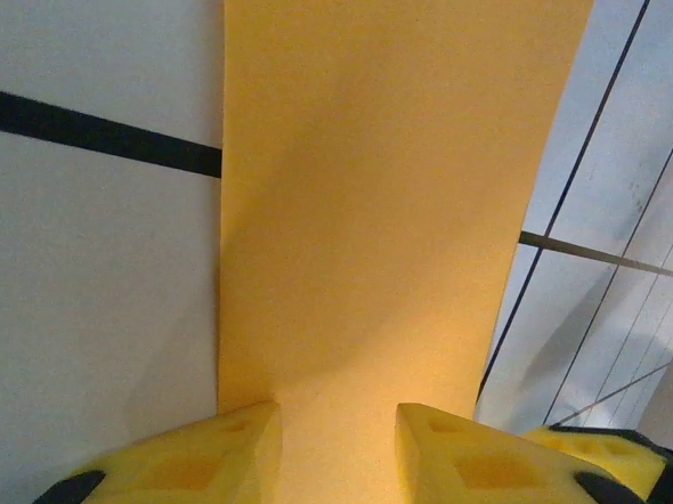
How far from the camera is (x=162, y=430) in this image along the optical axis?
0.074 meters

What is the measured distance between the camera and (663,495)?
0.161 m

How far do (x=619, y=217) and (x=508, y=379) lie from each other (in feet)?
0.281

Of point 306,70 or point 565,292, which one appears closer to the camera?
point 306,70

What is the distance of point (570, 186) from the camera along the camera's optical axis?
0.148 meters

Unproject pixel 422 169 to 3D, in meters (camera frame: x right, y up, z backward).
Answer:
(0.018, 0.017, -0.093)

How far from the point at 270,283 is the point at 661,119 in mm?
184

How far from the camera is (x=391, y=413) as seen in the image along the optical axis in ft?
0.397

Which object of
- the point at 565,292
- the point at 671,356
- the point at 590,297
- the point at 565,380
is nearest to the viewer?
the point at 565,292

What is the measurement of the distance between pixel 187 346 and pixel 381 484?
0.292 feet

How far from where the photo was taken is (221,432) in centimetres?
7.5

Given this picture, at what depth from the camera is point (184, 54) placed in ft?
0.181

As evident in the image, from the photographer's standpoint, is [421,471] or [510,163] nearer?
[421,471]

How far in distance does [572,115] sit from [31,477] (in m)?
0.147

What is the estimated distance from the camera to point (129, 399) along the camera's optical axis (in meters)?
0.068

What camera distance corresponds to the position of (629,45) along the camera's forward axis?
138 mm

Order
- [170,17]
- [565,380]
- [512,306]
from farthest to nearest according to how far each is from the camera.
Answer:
[565,380] → [512,306] → [170,17]

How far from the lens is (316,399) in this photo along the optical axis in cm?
9.7

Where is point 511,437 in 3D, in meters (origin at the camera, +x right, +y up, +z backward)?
(0.029, -0.031, -0.074)

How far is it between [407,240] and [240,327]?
1.64 inches

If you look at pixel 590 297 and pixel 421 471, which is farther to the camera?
pixel 590 297

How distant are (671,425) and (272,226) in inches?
27.22

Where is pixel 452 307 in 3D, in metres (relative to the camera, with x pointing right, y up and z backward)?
(0.031, -0.015, -0.123)
